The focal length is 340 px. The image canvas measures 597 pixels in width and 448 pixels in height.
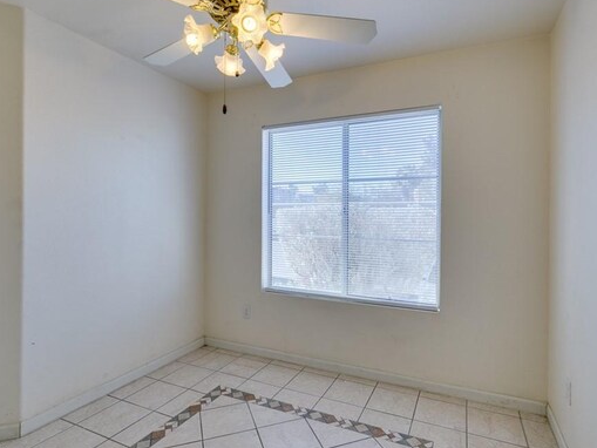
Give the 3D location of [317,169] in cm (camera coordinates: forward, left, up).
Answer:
(296, -17, 49)

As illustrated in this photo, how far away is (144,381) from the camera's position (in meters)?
2.74

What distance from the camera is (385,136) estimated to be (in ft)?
8.69

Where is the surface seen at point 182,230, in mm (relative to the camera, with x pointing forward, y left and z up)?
(3195, 1088, -57)

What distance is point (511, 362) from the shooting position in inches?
88.7

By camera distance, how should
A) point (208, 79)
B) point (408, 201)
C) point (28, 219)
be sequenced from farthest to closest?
point (208, 79) → point (408, 201) → point (28, 219)

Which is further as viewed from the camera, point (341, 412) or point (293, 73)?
point (293, 73)

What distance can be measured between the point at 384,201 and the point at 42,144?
2358mm

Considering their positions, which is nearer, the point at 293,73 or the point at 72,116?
the point at 72,116

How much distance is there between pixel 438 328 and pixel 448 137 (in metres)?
1.40

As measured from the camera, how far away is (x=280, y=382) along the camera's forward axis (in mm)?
2680

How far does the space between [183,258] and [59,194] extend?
122cm

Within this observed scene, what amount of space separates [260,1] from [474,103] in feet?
5.53

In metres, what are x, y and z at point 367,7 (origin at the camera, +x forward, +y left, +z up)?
(1.88, -0.40, 1.25)

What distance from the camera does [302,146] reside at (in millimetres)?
3022

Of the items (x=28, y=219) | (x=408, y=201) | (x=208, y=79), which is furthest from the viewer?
(x=208, y=79)

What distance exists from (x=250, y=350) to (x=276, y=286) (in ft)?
2.13

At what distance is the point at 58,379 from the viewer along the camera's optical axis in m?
2.25

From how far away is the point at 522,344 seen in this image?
2.22 meters

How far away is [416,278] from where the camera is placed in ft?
8.38

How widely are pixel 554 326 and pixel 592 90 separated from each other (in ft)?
4.52

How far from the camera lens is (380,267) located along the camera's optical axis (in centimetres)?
268

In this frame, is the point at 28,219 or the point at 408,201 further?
the point at 408,201
